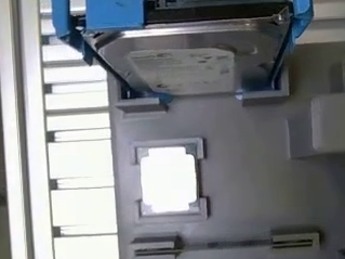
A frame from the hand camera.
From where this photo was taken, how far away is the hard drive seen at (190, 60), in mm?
The estimated depth of the hard drive seen at (190, 60) from the camera is 246 millimetres.
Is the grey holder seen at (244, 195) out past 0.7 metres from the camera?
No.
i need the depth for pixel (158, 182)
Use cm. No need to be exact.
The camera sees pixel (158, 182) at a depth of 33 centimetres.
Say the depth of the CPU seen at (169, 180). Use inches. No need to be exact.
The depth of the CPU seen at (169, 180) is 13 inches.
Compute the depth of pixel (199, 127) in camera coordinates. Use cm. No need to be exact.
In camera coordinates, pixel (199, 127) has a depth of 34 centimetres.
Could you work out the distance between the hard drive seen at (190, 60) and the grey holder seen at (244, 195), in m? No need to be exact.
The distance separating the hard drive seen at (190, 60) and the grey holder seen at (244, 195) is roughly 0.14 metres.
